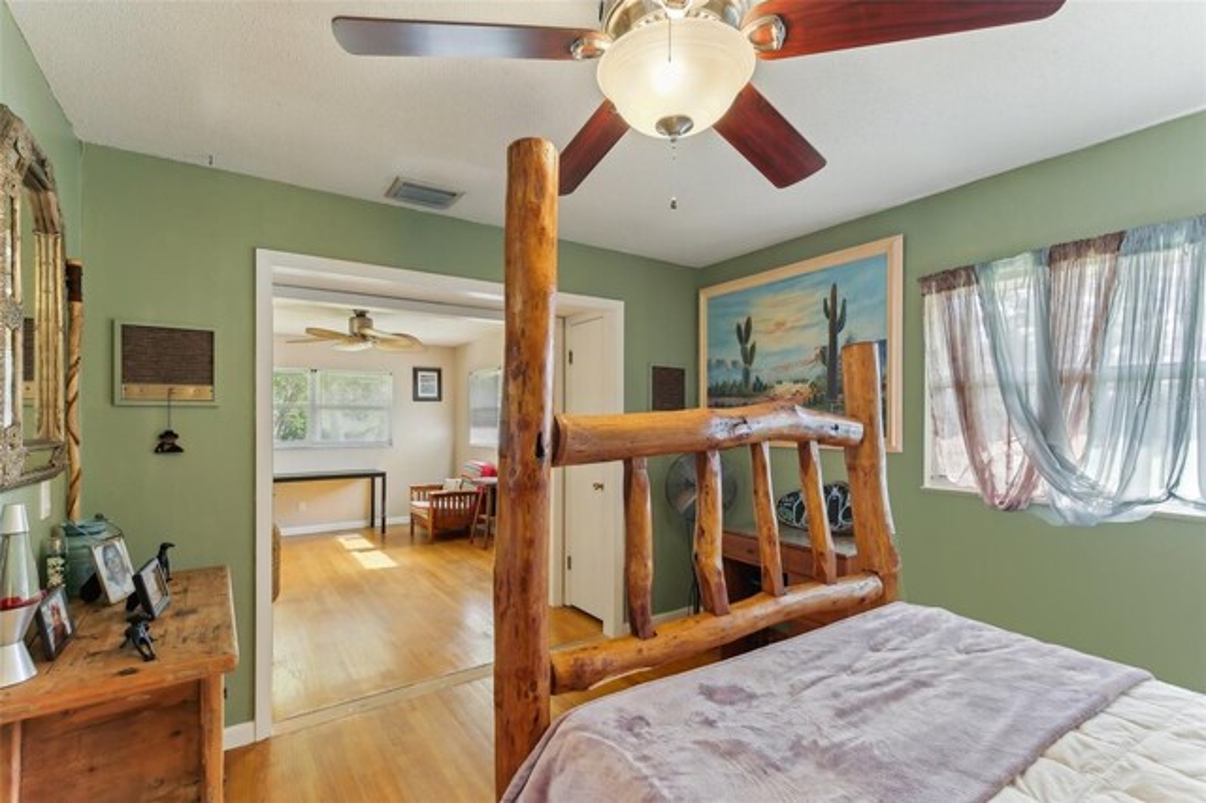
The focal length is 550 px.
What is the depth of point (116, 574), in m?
1.713
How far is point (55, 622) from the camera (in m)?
1.349
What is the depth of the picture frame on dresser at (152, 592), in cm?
163.8
